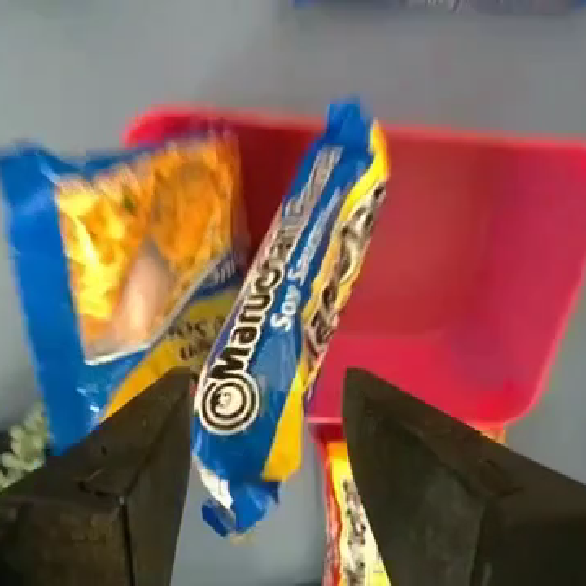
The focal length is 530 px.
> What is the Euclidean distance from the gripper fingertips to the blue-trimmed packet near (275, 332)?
2.6 cm
